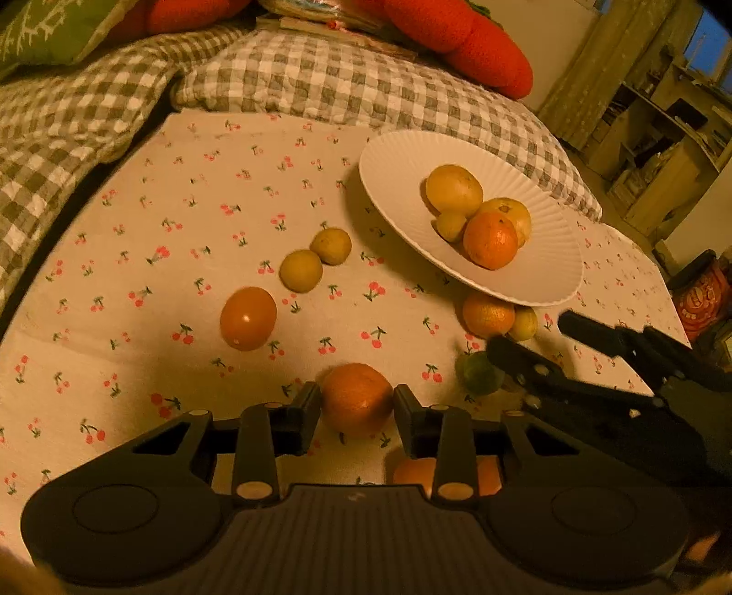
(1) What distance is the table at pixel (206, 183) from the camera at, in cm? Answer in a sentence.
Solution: From the viewpoint of this photo, the table at pixel (206, 183) is 24.4 centimetres away.
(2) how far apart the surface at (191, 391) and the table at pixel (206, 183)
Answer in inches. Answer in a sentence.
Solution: distance from the surface at (191, 391) to the table at pixel (206, 183) is roughly 6.8 inches
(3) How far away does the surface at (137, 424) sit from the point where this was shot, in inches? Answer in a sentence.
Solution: Relative to the camera, the surface at (137, 424) sits at a depth of 5.5 inches.
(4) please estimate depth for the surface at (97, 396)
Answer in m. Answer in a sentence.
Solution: The distance from the camera to the surface at (97, 396) is 0.140 metres.
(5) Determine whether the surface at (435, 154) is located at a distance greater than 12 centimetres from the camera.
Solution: Yep.
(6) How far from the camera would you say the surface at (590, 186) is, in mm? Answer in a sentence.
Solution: The depth of the surface at (590, 186) is 1518 millimetres.
